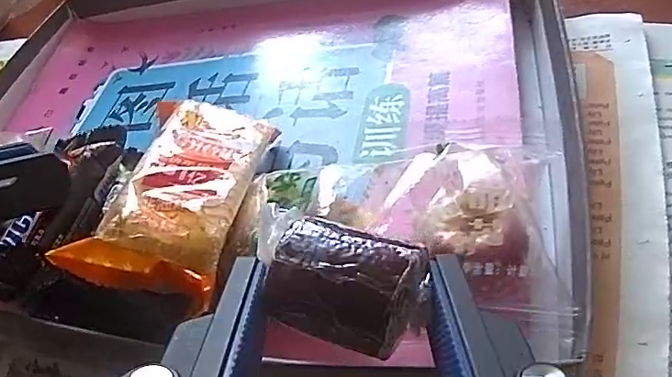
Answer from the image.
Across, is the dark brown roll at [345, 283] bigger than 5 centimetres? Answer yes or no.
no

